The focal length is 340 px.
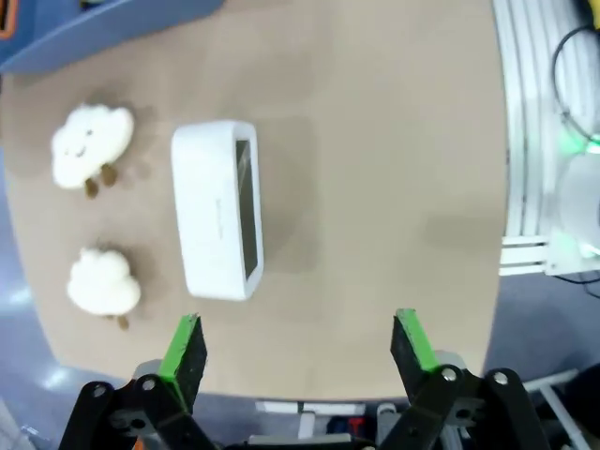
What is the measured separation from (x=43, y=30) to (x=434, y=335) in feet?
1.842

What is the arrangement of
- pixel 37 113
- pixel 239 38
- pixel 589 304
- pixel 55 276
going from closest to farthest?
pixel 239 38 < pixel 37 113 < pixel 55 276 < pixel 589 304

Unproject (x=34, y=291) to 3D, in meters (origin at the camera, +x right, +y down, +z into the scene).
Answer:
(-0.378, 0.087, 0.374)

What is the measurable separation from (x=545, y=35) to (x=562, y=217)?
0.261 m

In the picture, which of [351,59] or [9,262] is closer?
[351,59]

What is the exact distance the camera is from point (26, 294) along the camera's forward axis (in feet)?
4.798

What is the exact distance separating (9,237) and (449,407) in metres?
2.085

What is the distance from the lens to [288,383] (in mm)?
347

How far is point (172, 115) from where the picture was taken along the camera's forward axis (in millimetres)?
293

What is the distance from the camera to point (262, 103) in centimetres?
28.0

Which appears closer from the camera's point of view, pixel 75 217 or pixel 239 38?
pixel 239 38

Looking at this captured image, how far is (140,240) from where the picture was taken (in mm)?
329

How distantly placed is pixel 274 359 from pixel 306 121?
0.239m

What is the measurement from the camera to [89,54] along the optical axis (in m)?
0.281

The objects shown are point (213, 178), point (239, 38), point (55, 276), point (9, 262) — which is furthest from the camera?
point (9, 262)

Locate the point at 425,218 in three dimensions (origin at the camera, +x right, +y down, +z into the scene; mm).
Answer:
(110, -10, 285)

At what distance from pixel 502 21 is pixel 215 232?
448mm

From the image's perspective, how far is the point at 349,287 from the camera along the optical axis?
311 millimetres

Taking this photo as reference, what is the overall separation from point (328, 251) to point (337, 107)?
0.417 ft

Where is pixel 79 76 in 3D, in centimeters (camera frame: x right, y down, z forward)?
(-24.3, -17.0, 29.2)

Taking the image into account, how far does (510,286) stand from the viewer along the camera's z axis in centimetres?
108.9

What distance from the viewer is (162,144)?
0.301 metres

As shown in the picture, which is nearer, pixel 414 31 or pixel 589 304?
pixel 414 31
